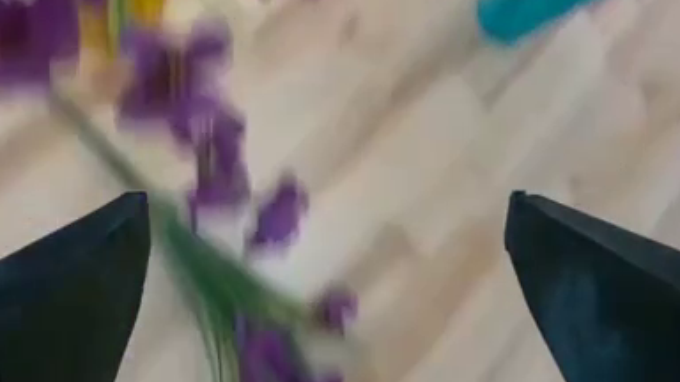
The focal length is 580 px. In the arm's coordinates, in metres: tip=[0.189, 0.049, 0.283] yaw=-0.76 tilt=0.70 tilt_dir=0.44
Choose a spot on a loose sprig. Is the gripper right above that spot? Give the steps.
Loose sprig: pixel (239, 322)
Going straight down, the gripper lands at: (168, 269)
Error right in the image ≈ 0.049 m
Error up in the image ≈ -0.034 m
Image right, in the arm's axes = (cos(yaw), sin(yaw)) = (cos(-0.76), sin(-0.76)) = (0.725, -0.689)
Image up, in the arm's axes = (-sin(yaw), cos(yaw)) = (0.689, 0.725)
Move = error right * image right + error up * image up = 0.049 * (0.725, -0.689) + (-0.034) * (0.689, 0.725) = (0.012, -0.058) m
Goal = tip + move = (0.189, 0.049) + (0.012, -0.058) = (0.201, -0.009) m
Distance to move = sqrt(0.012^2 + (-0.058)^2) = 0.059 m
Lined up (within 0.02 m)? 0.059 >= 0.02, so no
